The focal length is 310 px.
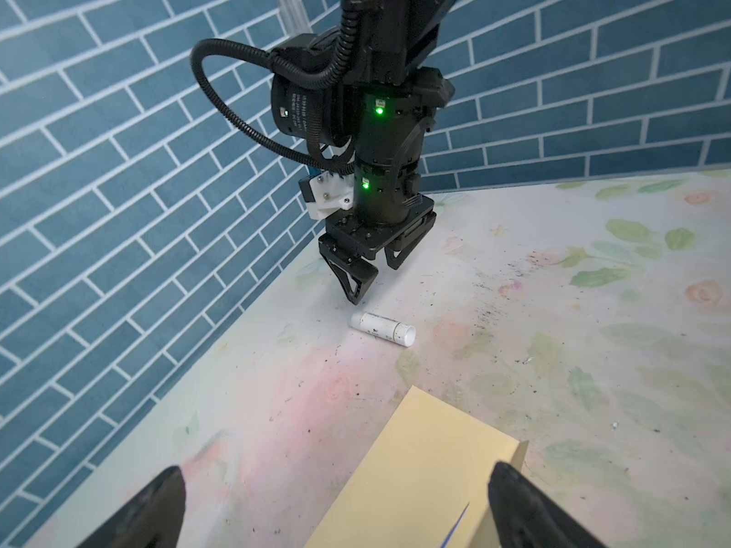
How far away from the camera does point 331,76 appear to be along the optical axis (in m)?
0.235

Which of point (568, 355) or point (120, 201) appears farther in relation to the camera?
point (120, 201)

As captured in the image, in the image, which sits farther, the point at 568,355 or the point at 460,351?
the point at 460,351

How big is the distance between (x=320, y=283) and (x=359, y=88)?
359mm

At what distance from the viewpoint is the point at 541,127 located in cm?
56.0

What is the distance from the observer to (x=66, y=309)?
15.77 inches

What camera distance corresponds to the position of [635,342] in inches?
11.97

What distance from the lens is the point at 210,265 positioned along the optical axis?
560mm

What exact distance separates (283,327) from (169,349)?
21.8cm

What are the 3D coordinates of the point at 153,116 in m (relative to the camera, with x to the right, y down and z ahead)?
(-0.335, -0.231, 0.471)

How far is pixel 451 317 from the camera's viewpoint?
39.9cm

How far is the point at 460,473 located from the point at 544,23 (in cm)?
55.2

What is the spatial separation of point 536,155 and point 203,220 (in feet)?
1.982

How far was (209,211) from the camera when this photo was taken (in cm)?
55.0

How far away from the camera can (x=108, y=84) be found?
425 millimetres

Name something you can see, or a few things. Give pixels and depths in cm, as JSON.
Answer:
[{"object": "white glue stick", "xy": [382, 327], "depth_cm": 39.7}, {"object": "yellow-tan envelope", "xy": [421, 466], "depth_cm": 27.8}]

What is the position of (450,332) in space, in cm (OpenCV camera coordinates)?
(10.1, 6.9, 38.2)

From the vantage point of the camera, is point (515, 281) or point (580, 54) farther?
point (580, 54)
